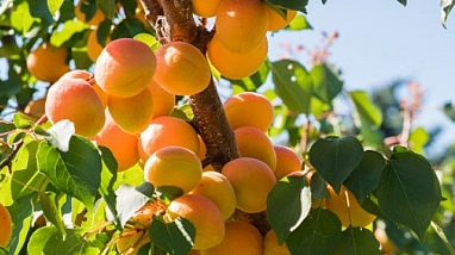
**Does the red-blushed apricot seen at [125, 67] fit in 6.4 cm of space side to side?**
yes

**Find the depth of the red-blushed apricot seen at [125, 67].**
1236 mm

